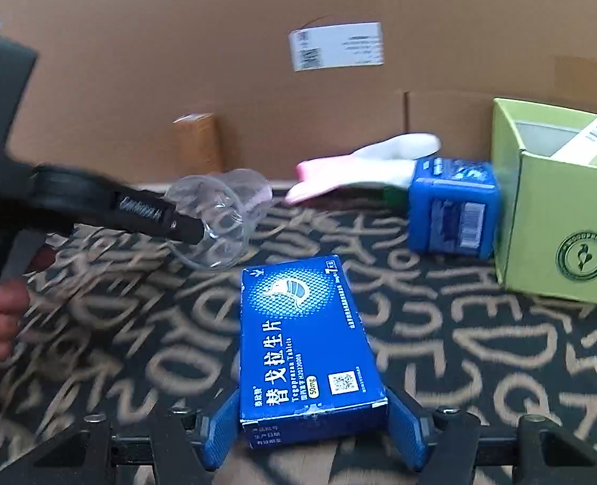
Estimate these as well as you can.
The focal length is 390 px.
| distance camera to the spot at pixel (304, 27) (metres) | 0.33 |
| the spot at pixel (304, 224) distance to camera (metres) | 0.31 |
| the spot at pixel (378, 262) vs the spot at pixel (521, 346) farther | spot at pixel (378, 262) |
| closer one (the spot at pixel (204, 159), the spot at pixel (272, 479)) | spot at pixel (272, 479) |
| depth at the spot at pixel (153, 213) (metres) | 0.18 |
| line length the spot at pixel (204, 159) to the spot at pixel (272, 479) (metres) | 0.33 |
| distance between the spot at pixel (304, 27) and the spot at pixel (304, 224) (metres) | 0.19 |
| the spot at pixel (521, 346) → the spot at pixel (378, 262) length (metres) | 0.11 |
